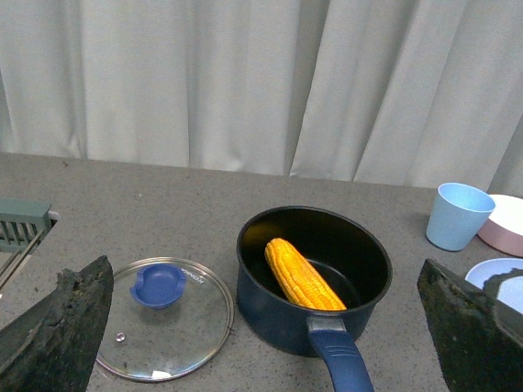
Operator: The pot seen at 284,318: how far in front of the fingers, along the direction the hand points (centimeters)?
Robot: Roughly 17.6 centimeters
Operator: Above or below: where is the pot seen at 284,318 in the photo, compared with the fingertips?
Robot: Below
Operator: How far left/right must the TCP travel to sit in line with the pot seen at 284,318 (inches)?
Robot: Right by 1.8 inches
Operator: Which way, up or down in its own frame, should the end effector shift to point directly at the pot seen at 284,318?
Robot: Down
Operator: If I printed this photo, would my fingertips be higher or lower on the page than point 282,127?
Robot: Lower
